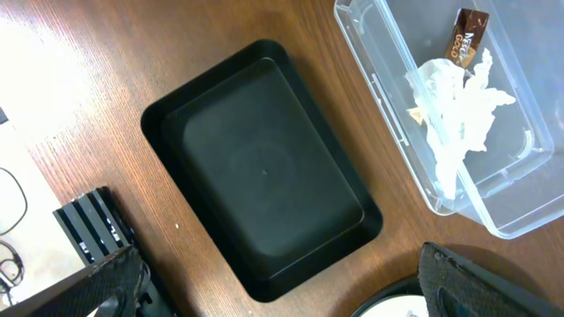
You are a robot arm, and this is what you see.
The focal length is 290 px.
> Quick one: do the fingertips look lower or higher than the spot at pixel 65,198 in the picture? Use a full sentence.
In the picture, the fingertips appear lower than the spot at pixel 65,198.
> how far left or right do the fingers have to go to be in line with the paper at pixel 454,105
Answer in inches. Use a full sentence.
The lateral shift required before the jaws line up with the paper at pixel 454,105 is 7.9 in to the right.
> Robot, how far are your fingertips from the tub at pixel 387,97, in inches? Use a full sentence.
The gap between the jaw tips and the tub at pixel 387,97 is about 12.9 in.
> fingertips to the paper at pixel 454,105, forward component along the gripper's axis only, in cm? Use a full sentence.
To be level with the paper at pixel 454,105, the gripper must still advance 25.8 cm.
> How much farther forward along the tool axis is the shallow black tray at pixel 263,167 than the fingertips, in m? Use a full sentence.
Ignoring sideways offset, the shallow black tray at pixel 263,167 is ahead of the fingertips along the gripper's axis by 0.256 m.
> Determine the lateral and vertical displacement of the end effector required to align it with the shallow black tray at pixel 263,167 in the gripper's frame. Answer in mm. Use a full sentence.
The alignment correction needed for the shallow black tray at pixel 263,167 in the tool frame is 25 mm to the left and 100 mm down.
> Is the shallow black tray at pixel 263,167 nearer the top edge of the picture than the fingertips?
Yes.
